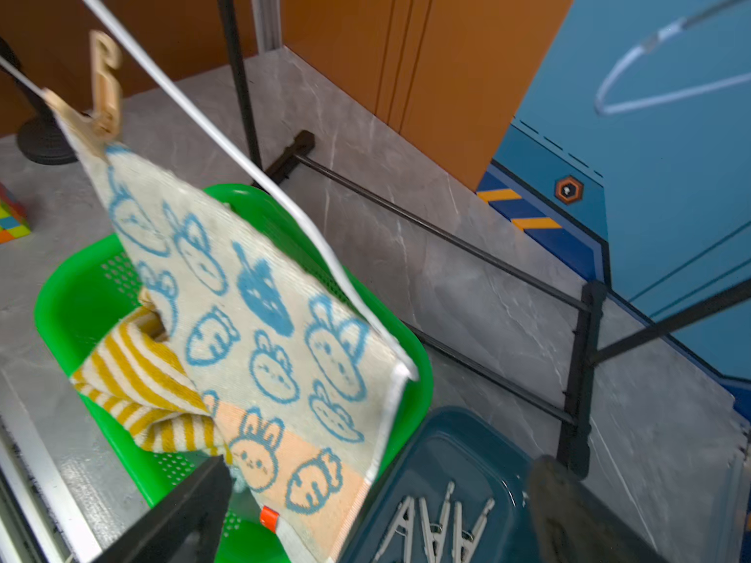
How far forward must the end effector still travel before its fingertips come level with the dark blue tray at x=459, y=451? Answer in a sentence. The dark blue tray is 8.6 inches ahead.
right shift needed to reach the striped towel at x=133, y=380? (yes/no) No.
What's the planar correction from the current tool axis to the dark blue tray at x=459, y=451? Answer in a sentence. Go 3.8 inches to the right and 10.4 inches down.
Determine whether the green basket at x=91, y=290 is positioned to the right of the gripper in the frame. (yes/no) No.
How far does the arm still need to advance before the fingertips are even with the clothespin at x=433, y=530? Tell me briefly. Something like 5.9 inches.
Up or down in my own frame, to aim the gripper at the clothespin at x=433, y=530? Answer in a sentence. In the end effector's frame, pointing straight at the clothespin at x=433, y=530 requires the gripper to move down.
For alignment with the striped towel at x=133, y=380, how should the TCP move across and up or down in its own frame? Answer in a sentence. The sideways and vertical offset from the gripper's axis to the striped towel at x=133, y=380 is 8.2 inches to the left and 4.0 inches down.
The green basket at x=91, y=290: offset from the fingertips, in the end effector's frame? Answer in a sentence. The TCP reaches the green basket at x=91, y=290 after a tool-frame translation of 12.8 inches to the left, 3.1 inches down and 10.3 inches forward.
